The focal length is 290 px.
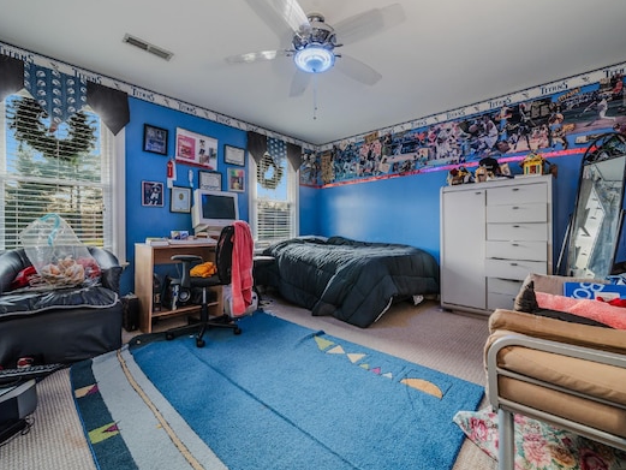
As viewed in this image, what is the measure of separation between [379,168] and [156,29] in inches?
127

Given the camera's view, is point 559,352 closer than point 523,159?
Yes

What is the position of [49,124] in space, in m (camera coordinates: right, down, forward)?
(-2.36, -1.00, 2.63)

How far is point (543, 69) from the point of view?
2733 millimetres

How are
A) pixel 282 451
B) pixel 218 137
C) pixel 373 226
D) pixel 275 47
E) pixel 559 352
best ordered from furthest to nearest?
pixel 373 226 → pixel 218 137 → pixel 275 47 → pixel 282 451 → pixel 559 352

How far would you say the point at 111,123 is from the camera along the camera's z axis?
293 cm

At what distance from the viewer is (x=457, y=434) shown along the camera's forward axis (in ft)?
4.43

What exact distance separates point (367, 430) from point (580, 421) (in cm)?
86

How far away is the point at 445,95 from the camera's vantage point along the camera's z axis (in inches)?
130

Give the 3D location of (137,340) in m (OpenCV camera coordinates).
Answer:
(-1.45, 0.87, 2.42)

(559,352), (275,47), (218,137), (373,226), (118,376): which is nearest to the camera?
(559,352)

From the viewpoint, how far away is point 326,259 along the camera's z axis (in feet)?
10.6

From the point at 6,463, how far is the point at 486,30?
3.70m

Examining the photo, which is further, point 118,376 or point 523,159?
point 523,159

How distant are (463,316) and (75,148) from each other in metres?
4.27

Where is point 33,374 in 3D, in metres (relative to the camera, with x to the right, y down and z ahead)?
(-1.49, 0.74, 1.57)

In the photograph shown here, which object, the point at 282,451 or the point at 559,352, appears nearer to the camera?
the point at 559,352

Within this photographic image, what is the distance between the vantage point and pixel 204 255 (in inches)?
130

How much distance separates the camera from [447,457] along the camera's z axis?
1221 mm

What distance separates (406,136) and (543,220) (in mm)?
2088

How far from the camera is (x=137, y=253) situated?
291 cm

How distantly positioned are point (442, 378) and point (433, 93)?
2896mm

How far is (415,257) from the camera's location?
3.46 metres
